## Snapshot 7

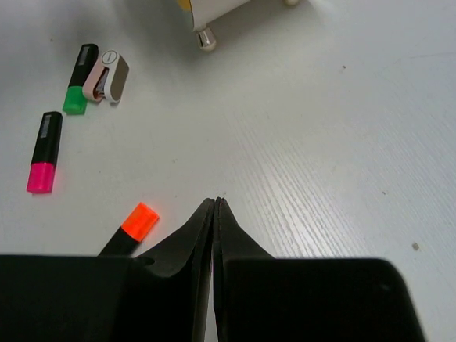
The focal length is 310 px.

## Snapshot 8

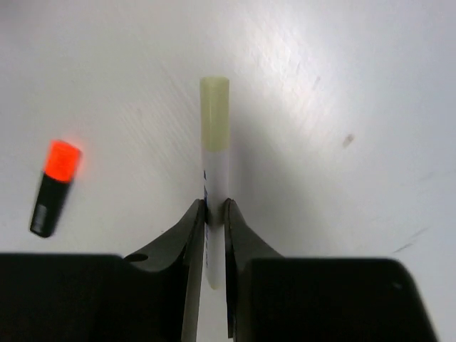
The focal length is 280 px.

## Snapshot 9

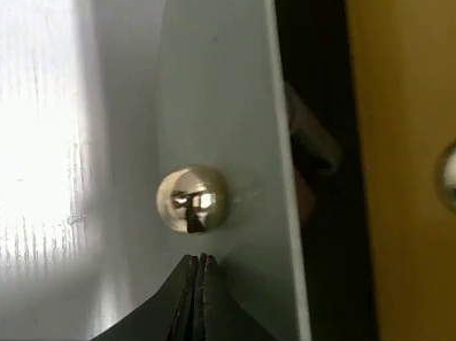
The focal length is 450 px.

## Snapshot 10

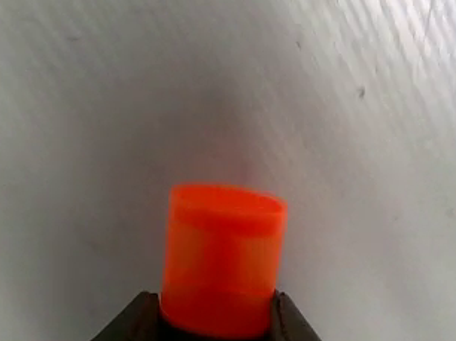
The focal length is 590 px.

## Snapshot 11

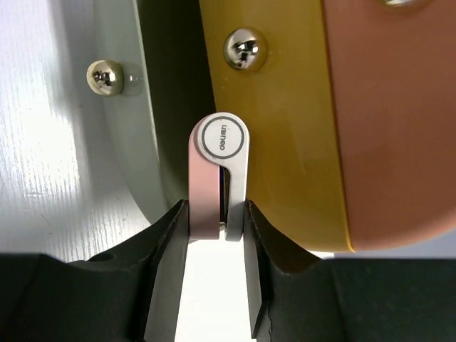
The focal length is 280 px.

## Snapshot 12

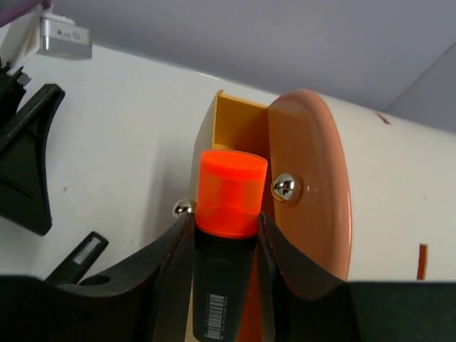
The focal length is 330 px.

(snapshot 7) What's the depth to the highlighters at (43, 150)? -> 36.1 cm
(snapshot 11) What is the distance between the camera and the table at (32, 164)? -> 19.6 cm
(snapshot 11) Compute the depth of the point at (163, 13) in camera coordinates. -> 15.8 cm
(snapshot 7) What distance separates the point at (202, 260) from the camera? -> 8.3 cm
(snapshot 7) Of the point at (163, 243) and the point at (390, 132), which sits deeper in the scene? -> the point at (390, 132)
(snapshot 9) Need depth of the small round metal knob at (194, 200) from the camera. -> 13.1 cm
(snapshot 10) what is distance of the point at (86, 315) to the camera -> 17.0 cm
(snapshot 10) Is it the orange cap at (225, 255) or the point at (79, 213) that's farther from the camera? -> the point at (79, 213)
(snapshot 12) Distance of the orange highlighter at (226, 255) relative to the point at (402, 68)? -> 60.9 cm
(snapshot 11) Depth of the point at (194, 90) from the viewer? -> 17.3 cm
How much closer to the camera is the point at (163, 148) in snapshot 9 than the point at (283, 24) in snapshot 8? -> 4.9 cm
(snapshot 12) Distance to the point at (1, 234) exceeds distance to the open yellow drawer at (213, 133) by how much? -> 7.1 cm
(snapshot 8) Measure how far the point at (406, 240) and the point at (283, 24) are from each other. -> 21.8 cm
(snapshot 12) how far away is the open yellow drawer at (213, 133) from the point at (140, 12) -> 36.1 cm
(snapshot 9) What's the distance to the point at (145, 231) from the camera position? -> 19.3 cm
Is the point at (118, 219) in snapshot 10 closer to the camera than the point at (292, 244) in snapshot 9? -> no
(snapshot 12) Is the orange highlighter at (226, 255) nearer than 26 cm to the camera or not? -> yes
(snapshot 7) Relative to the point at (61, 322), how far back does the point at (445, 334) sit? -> 22.4 cm
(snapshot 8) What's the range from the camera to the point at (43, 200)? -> 27.9 cm
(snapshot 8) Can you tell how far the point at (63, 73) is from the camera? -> 26.2 cm
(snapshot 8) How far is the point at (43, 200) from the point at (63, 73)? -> 12.8 cm
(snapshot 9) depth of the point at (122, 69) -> 19.6 cm
